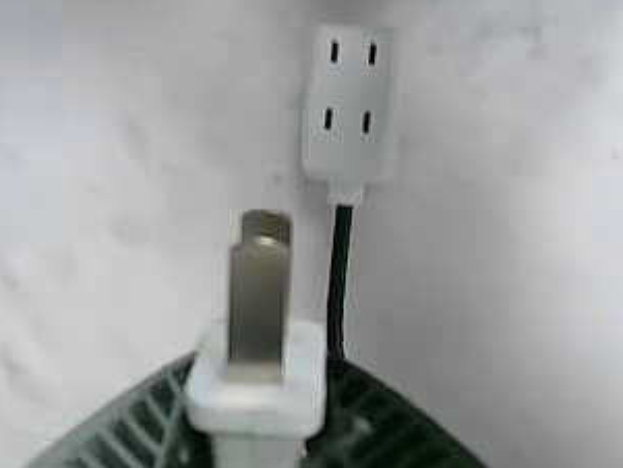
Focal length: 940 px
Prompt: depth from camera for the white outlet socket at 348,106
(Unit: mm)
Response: ~297 mm

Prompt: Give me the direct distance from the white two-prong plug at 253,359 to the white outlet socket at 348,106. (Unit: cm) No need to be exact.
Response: ~19 cm

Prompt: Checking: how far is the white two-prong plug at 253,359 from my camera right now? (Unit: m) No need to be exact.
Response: ~0.11 m

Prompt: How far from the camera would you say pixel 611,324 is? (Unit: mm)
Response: ~296 mm

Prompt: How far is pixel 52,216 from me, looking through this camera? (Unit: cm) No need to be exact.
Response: ~30 cm

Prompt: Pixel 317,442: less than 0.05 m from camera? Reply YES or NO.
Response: NO

